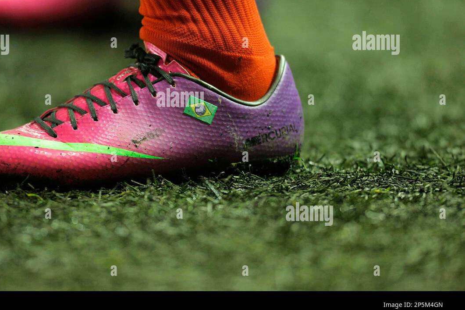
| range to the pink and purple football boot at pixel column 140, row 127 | 28 inches |
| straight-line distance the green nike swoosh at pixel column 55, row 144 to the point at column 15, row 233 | 4 inches |
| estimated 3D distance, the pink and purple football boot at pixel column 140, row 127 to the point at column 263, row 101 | 4 inches |
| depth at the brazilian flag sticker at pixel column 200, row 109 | 28 inches |
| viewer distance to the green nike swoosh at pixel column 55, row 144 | 28 inches |
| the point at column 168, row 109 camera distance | 28 inches |
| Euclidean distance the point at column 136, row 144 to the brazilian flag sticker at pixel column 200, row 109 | 2 inches |
